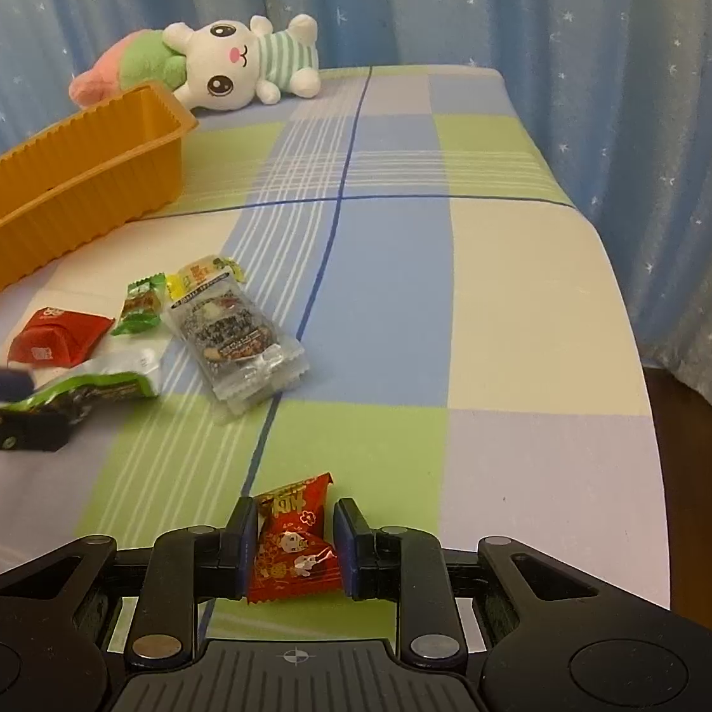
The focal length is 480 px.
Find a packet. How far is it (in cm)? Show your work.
Position in the image: (249, 362)
Edges: (198, 364), (270, 319)
Size in the image = √((270 − 198)² + (364 − 319)²) = 85 px
Real size ≈ 3.9 cm
Distance from the camera = focal length × real size / size in the image = 480 × 3.9 / 85 = 22.0 cm
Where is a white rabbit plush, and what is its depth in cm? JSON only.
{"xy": [234, 61], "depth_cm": 44.0}
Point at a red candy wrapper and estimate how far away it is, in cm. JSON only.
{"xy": [294, 562], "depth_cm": 13.3}
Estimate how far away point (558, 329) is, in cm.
20.9
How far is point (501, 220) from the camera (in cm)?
26.9
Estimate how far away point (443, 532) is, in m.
0.163
